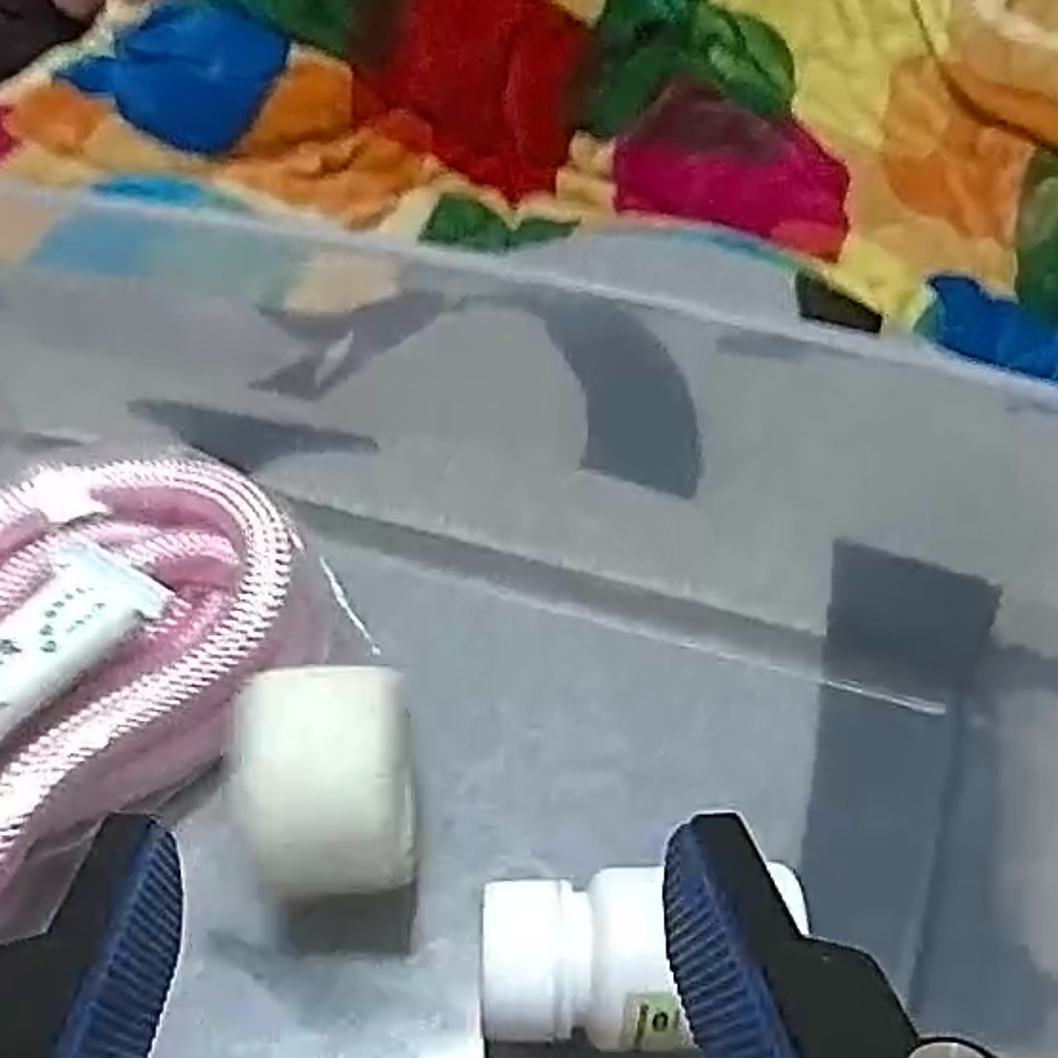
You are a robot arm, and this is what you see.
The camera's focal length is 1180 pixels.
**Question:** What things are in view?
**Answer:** A coiled pink cord with a white label, a white roll, a white bottle, a clear plastic bin, a colorful patterned cloth and two gripper jaws are in view.

**Question:** need distance the small white bottle at 560,967 to the white bandage roll at 328,781
Measure in inches.
**Answer:** about 2 inches

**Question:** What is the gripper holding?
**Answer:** The gripper's jaws are open and it isn't holding anything.

**Question:** Estimate the white bandage roll at 328,781's real width, not how big it looks in the image. Measure in inches.
**Answer:** about 1 inch

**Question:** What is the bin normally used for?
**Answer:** It is normally used for storing and carrying things.

